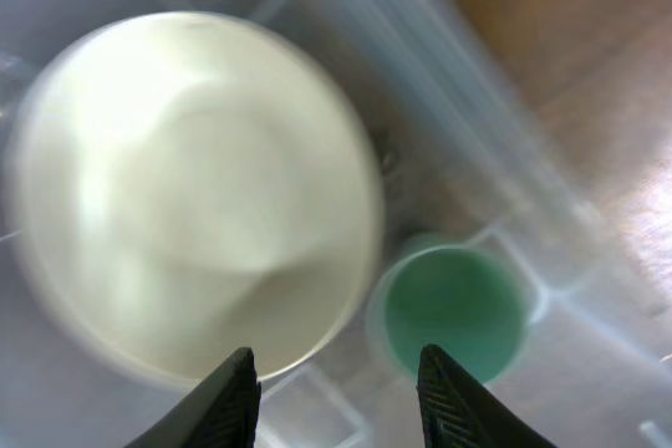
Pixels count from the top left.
Question: Approach-axis distance from fingertips to the white bowl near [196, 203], please. (Unit: centimeters)
Answer: 18.6

Question: From the jaws, how far left or right is the white bowl, in centimeters? Positive means right.
Answer: -10.0

